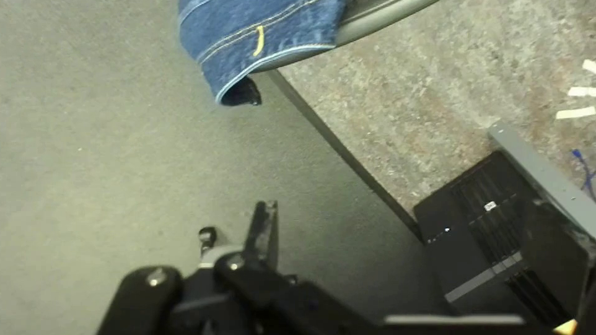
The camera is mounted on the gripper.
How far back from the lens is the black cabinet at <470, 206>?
about 1.30 m
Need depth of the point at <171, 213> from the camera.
about 1.54 m
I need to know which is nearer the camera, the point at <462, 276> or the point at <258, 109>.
the point at <462, 276>
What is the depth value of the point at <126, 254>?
about 1.62 m
